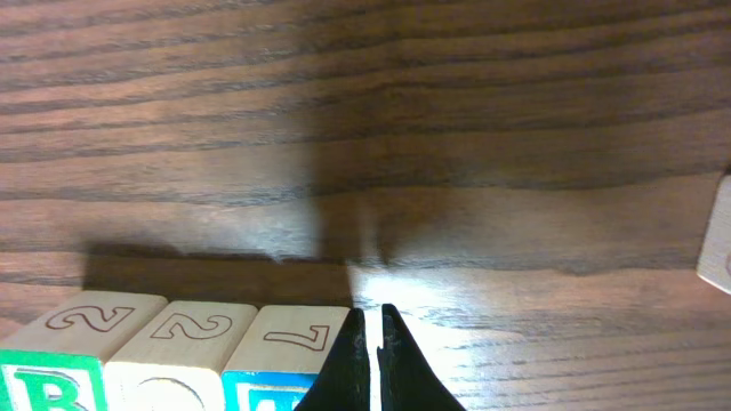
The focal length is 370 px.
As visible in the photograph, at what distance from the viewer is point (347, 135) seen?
102 mm

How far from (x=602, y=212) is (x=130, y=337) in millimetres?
135

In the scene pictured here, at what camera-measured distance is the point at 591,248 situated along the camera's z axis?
0.346ft

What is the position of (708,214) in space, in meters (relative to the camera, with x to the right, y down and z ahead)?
(0.095, 0.003, 0.101)

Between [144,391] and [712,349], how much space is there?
161mm

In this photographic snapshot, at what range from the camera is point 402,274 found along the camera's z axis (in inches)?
4.39

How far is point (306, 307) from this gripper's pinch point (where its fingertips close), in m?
0.03

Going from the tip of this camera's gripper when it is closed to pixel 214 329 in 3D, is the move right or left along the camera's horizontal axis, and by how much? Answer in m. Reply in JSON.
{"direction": "left", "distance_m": 0.041}

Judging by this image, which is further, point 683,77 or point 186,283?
point 186,283

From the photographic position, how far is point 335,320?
11.0 centimetres

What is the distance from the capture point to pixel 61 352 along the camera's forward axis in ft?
0.30

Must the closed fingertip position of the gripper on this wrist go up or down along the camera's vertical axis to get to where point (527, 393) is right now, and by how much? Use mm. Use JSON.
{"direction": "down", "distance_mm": 27}

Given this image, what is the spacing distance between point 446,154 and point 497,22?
35 millimetres

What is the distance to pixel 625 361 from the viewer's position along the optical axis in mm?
114

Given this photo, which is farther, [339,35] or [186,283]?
[186,283]

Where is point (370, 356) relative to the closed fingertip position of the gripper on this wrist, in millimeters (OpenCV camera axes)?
(3, 14, 24)

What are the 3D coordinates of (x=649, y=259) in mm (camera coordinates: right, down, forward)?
(82, 16, 105)

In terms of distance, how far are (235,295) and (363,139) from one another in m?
0.06

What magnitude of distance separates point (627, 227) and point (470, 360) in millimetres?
61

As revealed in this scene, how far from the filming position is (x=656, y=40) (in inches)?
3.59

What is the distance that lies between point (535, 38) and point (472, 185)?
0.132 ft

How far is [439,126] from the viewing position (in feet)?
0.33

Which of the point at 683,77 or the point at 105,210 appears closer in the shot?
the point at 683,77

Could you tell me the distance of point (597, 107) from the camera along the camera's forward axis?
96mm

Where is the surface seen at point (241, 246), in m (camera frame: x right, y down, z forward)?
(-0.037, 0.013, 0.113)
